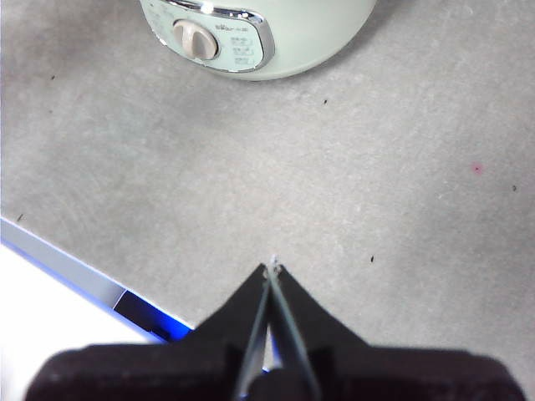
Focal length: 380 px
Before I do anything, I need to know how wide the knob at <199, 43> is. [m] 0.026 m
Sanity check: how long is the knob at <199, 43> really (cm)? 3.7 cm
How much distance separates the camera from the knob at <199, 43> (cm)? 31.1 cm
